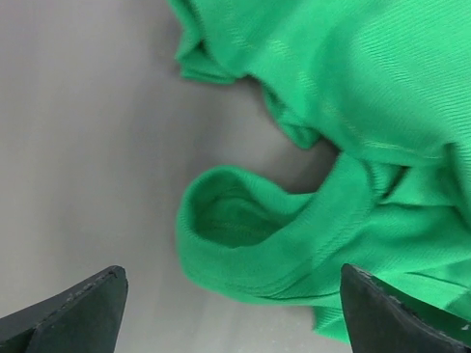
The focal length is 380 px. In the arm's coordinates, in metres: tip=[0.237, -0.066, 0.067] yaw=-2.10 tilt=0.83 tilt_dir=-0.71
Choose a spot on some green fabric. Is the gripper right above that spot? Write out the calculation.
Green fabric: pixel (413, 80)
Going straight down, the gripper lands at: (225, 267)
Error right in the image ~ 0.068 m
Error up in the image ~ 0.074 m
Image right, in the arm's axes = (cos(yaw), sin(yaw)) = (cos(-2.10), sin(-2.10)) = (-0.505, -0.863)
Image up, in the arm's axes = (-sin(yaw), cos(yaw)) = (0.863, -0.505)
Move = error right * image right + error up * image up = 0.068 * (-0.505, -0.863) + 0.074 * (0.863, -0.505) = (0.030, -0.096) m
Target = tip + move = (0.237, -0.066) + (0.030, -0.096) = (0.267, -0.162) m
Length of the move = sqrt(0.030**2 + (-0.096)**2) = 0.101 m
Lined up (within 0.02 m)? 0.101 >= 0.02, so no
